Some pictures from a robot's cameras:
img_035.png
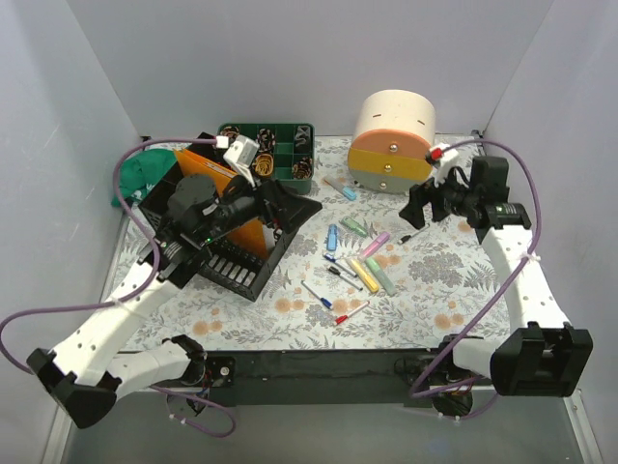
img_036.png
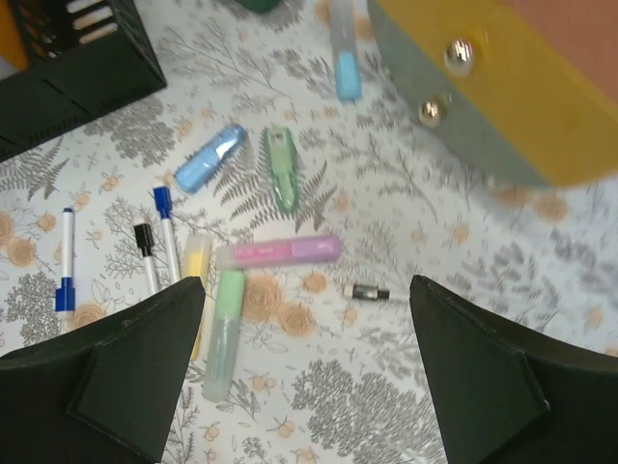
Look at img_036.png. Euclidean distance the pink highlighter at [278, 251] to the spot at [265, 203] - 2.2 in
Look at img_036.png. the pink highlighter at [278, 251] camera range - 13.9 in
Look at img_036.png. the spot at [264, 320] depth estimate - 14.2 in
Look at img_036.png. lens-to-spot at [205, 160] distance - 14.8 in
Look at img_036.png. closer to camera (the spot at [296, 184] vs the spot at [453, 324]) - The spot at [453, 324]
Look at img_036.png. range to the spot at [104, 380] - 3.1 in
